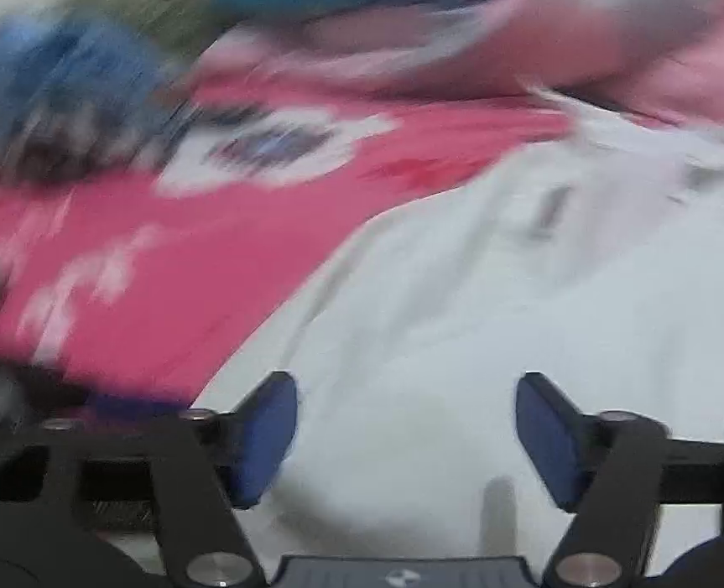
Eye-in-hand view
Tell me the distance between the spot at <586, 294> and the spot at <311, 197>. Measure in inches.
Roughly 11 inches
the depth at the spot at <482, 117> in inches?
Roughly 27 inches
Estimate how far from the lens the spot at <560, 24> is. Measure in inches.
Roughly 25 inches
